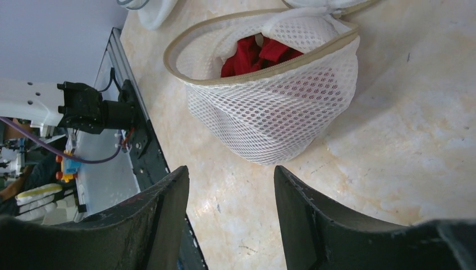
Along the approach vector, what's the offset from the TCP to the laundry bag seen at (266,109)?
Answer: 4.8 cm
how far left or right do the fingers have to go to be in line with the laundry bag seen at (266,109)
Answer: Right 2.5 cm
